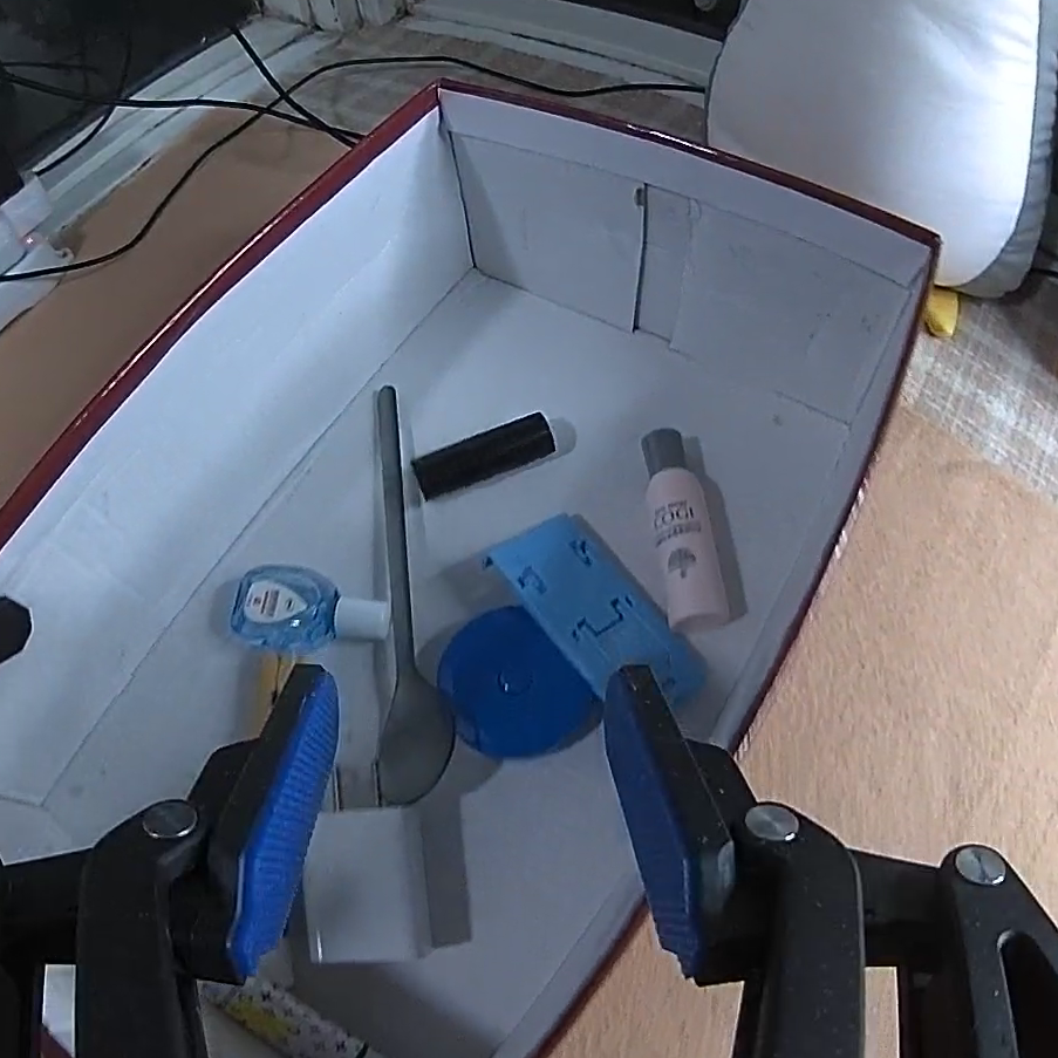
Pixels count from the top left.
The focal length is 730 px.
What distance separates the bench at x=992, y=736 from the disc at x=512, y=695?
1) 12.5 centimeters
2) 8.9 centimeters
3) 24.6 centimeters
4) 17.5 centimeters

4) 17.5 centimeters

2.3 centimeters wide hole, the disc pass or not
1) No
2) Yes

1) No

what's the real distance the white block at x=366, y=888 to the patterned tube at x=308, y=1030
1) 5.1 centimeters
2) 1.7 centimeters
3) 2.9 centimeters

1) 5.1 centimeters

